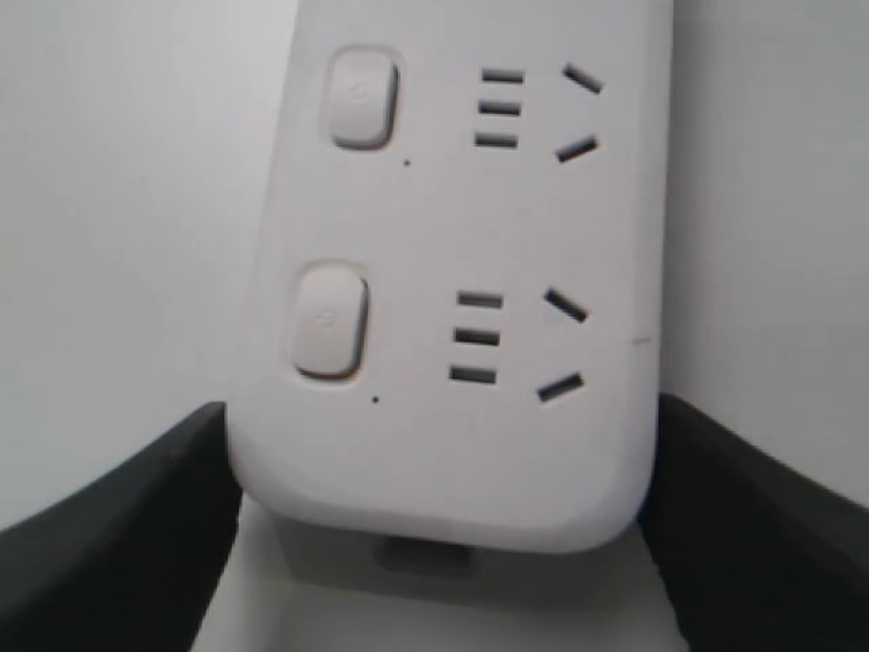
Query: Relative to the gripper, where exactly is the power strip @ (448, 370): left/right, above/below, ahead/behind in inches? Use signs: + is right and down and forward.
Result: [+0, -1, +0]
